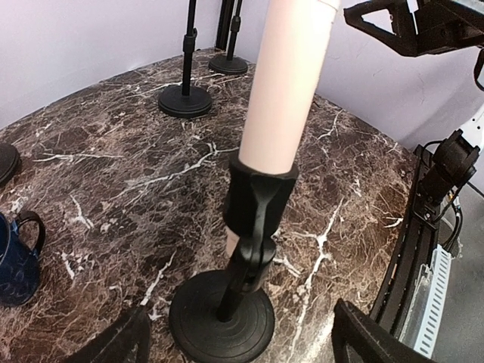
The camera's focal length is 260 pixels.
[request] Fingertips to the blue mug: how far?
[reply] 24.3 centimetres.
